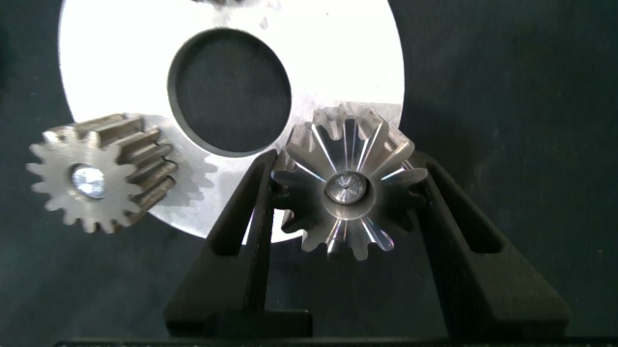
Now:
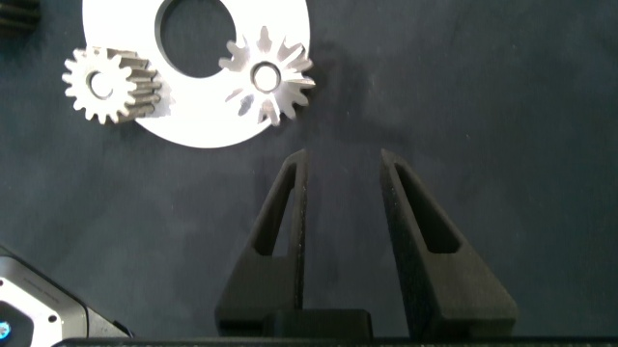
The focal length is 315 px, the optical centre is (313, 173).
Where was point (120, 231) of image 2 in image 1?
[116, 324]
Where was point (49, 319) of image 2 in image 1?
out of view
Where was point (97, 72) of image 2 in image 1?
[82, 165]
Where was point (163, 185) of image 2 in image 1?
[175, 278]
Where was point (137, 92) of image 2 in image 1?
[144, 189]
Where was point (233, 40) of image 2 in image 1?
[285, 105]
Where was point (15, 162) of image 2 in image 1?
out of view
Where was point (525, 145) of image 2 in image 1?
out of view
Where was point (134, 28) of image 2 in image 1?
[139, 84]
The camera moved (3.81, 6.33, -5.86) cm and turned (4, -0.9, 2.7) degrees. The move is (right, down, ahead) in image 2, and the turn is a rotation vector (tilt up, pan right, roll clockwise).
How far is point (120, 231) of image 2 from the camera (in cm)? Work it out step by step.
Same point in image 1: (116, 324)
Lens distortion: small
With the camera's turn undone = (116, 324) rotated by (-4, 0.9, -2.7) degrees = (124, 360)
Parallax in y = 360 - 231 = 129 px
Pixels from centre = 360 - 173 = 187 px
Depth = (focal length * move down - pixels from centre * move ahead) / parallax = (315 * 6.33 - 187 * (-5.86)) / 129 = (1993.95 - (-1095.82)) / 129 = 3089.77 / 129 = 24.0 cm
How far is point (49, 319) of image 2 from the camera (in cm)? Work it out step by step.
Same point in image 1: out of view, so can't triangulate
Depth by eye: about 31.6 cm
